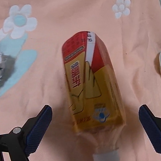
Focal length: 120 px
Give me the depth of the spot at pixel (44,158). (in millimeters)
The spot at pixel (44,158) sits about 126 mm away.
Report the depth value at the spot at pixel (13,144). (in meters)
The spot at pixel (13,144) sits about 0.059 m away.
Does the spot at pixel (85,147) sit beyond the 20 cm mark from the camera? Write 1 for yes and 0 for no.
0
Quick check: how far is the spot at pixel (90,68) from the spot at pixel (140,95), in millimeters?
Somewhere around 115 mm.
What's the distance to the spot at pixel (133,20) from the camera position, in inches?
8.0 in or so.
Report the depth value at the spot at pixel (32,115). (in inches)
Depth: 6.2 in.
